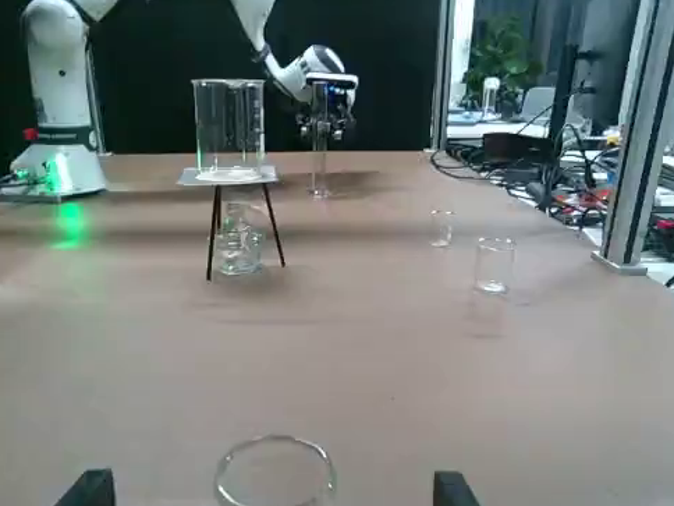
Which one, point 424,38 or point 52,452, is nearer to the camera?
point 52,452

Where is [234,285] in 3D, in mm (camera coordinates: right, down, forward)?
(-132, 42, 687)

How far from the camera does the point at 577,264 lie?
791 millimetres

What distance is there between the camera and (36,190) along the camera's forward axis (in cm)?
112.1

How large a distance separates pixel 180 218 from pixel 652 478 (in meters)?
0.853

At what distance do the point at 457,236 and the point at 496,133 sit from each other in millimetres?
695

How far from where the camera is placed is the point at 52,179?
1.127 meters

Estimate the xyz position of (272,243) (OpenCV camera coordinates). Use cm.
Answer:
(-10.4, -1.5, 85.8)

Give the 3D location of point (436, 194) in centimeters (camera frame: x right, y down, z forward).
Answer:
(22.3, -13.0, 124.0)

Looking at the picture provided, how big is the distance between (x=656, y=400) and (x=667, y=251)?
0.447 metres

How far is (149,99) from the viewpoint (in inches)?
70.00

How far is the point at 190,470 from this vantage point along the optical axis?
1.174 feet

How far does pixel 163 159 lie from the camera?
173.5 cm

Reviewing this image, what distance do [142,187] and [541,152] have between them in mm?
1030

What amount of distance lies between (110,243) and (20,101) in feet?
2.269

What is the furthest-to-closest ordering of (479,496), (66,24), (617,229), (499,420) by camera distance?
(66,24) → (617,229) → (499,420) → (479,496)

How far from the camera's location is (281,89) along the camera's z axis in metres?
1.213

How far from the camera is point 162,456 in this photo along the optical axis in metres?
0.371

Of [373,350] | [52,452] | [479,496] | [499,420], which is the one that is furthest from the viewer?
[373,350]

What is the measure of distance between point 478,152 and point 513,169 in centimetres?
18.1

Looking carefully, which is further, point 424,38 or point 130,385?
point 424,38

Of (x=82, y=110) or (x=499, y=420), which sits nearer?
(x=499, y=420)

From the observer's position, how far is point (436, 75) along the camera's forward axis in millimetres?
1833
